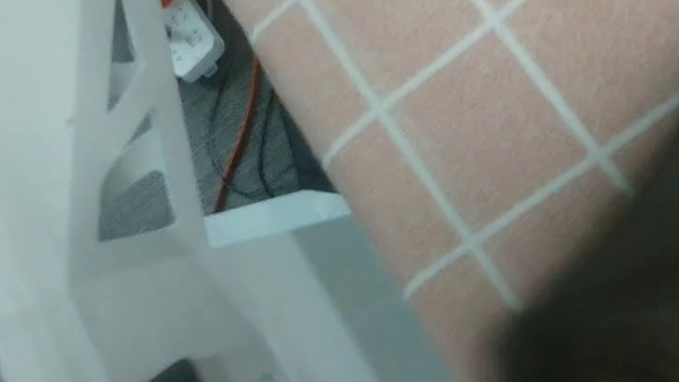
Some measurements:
Estimate the true distance between the spot at pixel (x=529, y=141) and the spot at pixel (x=472, y=104). Give it in cm. -> 2.0
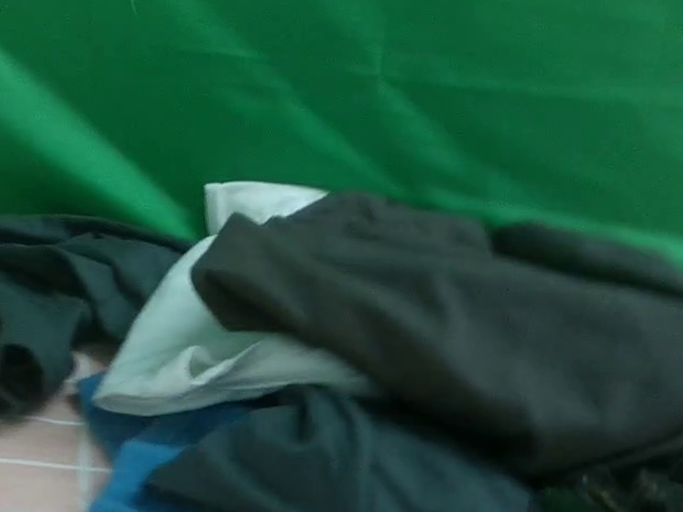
Estimate the true distance between the spot at pixel (x=676, y=237) and the spot at pixel (x=307, y=246). Give it in cm. -> 36.8
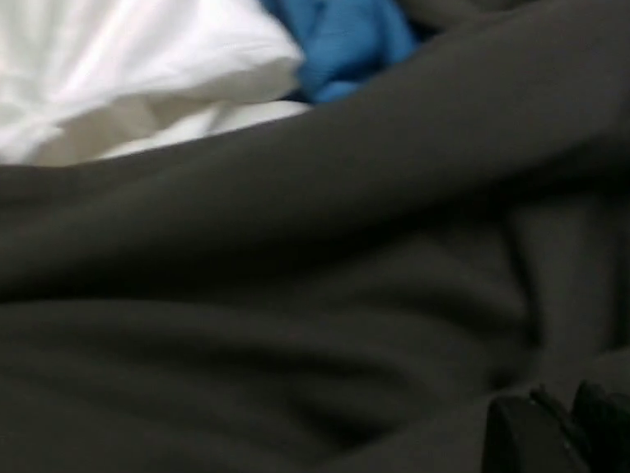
Estimate the true distance between the spot at pixel (x=105, y=207) and the spot at pixel (x=249, y=354). Give it in cm. -> 7.4
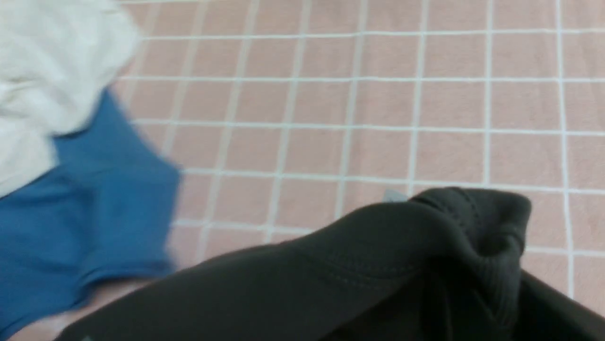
Estimate the true distance between the spot at pixel (x=544, y=78) and the spot at pixel (x=192, y=40). Give it in cm. -> 28.1
